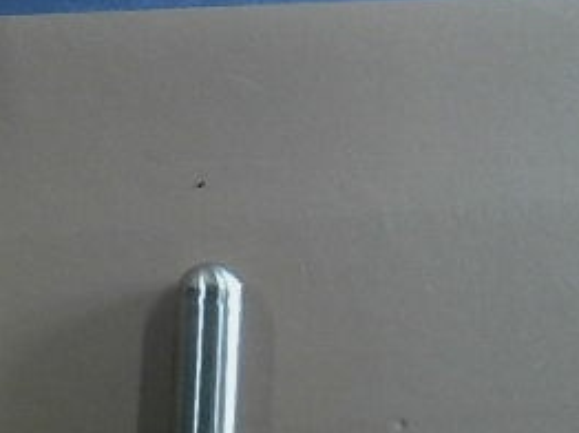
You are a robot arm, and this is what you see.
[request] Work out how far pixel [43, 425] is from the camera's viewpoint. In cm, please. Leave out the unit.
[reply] 35.2
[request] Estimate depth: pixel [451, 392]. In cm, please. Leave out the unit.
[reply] 38.6
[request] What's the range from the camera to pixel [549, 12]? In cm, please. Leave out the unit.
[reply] 39.7
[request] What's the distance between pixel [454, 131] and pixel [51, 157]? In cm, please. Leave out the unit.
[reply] 14.5
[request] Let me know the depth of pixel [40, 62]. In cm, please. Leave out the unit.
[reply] 35.6
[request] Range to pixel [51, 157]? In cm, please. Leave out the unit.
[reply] 35.6
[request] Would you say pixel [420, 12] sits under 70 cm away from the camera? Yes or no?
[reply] Yes.
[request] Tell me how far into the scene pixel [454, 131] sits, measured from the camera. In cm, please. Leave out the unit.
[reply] 38.9
